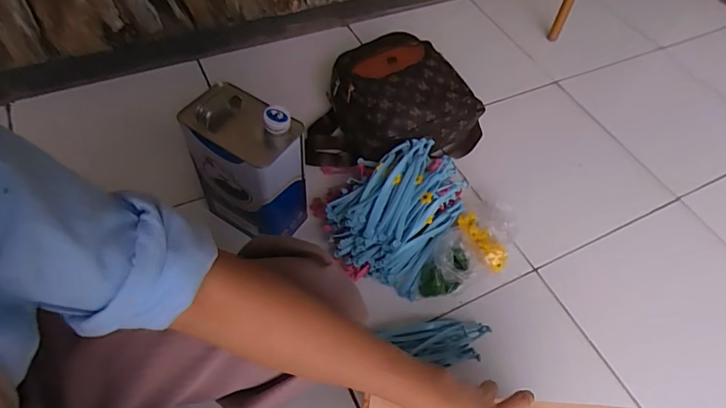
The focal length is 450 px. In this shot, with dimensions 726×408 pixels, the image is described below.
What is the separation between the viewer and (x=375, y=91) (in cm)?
82.9

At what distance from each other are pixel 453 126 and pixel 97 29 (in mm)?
724

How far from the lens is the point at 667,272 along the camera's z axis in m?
0.85

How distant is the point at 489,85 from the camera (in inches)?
41.52

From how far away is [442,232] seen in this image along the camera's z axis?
78.4 centimetres

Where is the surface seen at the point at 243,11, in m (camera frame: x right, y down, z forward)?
(-0.268, -0.431, 1.001)

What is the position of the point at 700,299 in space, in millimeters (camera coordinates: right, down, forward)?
(622, 177, 825)

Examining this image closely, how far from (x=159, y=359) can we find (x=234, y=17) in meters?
0.84

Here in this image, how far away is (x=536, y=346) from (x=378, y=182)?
39.7 centimetres

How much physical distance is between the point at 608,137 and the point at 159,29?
1.02 meters

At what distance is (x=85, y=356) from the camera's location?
0.38 m

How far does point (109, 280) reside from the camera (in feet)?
0.81

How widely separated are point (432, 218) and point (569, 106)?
0.55m

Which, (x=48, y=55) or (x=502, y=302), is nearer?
(x=502, y=302)

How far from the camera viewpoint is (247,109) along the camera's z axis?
0.67 meters

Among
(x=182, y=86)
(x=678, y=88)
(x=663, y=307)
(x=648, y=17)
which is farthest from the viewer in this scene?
(x=648, y=17)

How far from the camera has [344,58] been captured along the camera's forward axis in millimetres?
917

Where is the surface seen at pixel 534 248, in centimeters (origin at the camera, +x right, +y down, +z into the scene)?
(31.9, 8.2, 83.3)

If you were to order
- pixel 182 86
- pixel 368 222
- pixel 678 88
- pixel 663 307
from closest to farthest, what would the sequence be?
pixel 368 222 < pixel 663 307 < pixel 182 86 < pixel 678 88

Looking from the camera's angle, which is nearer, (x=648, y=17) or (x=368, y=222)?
(x=368, y=222)

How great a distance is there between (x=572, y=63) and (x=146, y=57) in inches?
39.79

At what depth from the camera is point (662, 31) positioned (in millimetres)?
1246
